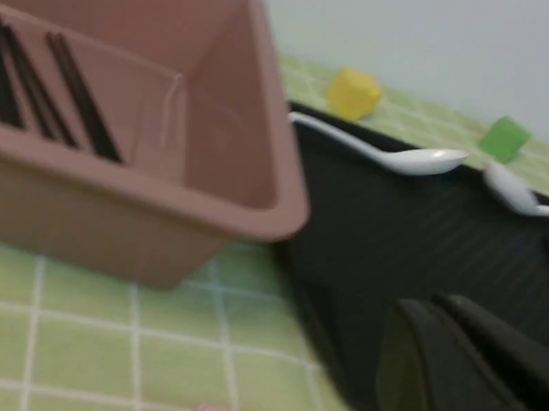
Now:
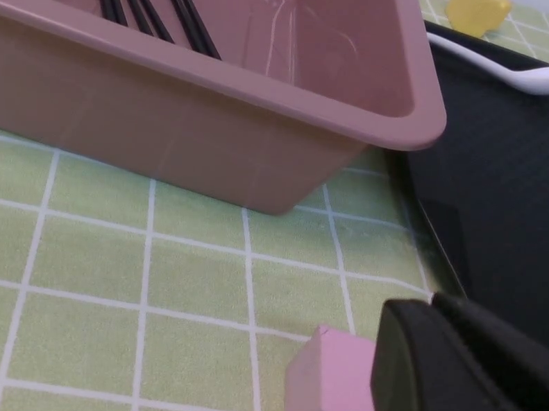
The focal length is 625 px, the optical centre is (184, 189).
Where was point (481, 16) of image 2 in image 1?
[356, 102]
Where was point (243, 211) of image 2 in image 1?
[131, 286]
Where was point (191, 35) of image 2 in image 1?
[87, 118]
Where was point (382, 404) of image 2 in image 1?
on the gripper
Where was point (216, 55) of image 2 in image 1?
[110, 139]
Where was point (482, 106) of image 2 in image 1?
[357, 184]
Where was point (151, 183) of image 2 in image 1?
[39, 259]
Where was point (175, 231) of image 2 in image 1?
[62, 308]
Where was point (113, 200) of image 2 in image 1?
[0, 277]
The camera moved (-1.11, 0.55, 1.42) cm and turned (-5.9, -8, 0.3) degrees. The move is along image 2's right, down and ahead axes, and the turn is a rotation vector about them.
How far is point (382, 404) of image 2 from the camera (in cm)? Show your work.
Same point in image 1: it moves with the camera, so can't triangulate
Depth by eye: about 11.2 cm
